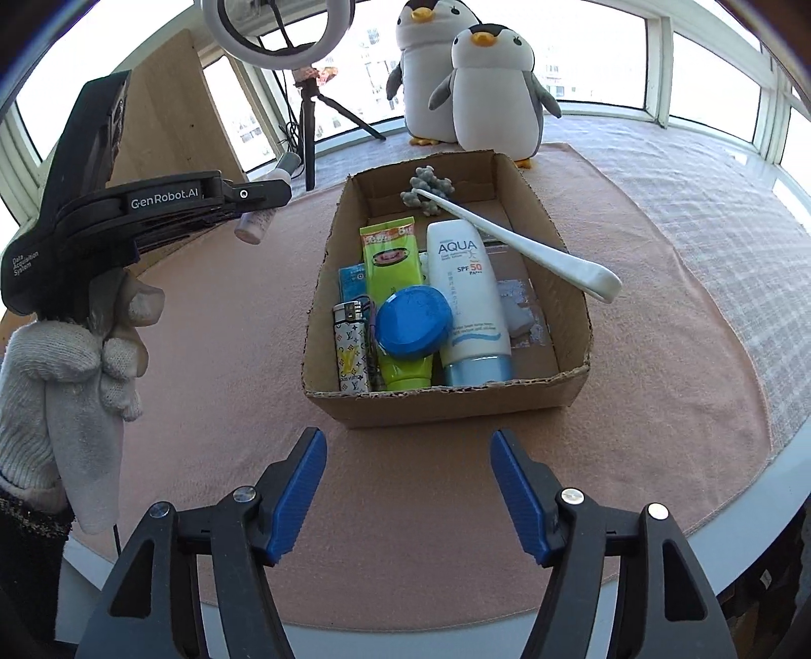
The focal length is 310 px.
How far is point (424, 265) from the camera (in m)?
0.241
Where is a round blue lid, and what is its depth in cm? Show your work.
Pixel: (415, 321)
Edges: (378, 343), (447, 304)
Apparent size = √((447 − 378)² + (343 − 304)²) = 79 px
True size ≈ 4.8 cm
Depth = focal length × true size ÷ apparent size = 310 × 4.8 ÷ 79 = 18.8 cm
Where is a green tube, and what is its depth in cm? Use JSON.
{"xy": [390, 243], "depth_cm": 23.3}
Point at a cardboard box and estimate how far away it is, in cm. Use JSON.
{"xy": [513, 202], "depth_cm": 27.0}
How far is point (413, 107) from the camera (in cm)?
39.7
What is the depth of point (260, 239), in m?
0.178
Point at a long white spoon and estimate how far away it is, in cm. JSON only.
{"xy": [595, 280], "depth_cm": 14.0}
